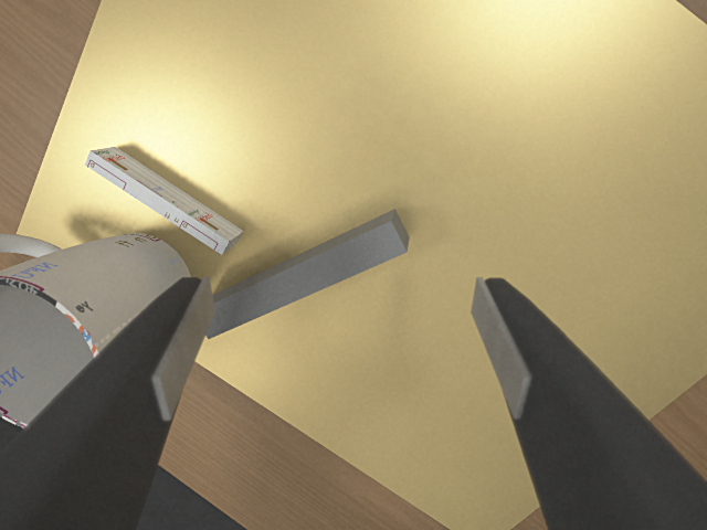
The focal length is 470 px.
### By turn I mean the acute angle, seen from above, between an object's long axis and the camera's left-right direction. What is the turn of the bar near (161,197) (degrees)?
33 degrees

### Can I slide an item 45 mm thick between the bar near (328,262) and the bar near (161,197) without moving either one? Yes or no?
No

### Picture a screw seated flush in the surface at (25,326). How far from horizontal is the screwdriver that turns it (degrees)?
4 degrees

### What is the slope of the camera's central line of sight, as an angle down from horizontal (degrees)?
68 degrees

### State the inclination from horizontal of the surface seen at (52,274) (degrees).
89 degrees

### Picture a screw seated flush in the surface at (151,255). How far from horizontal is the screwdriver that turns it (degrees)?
7 degrees

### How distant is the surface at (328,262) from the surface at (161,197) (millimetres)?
93 mm

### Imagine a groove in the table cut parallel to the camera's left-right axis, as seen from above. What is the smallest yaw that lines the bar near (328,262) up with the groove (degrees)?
28 degrees

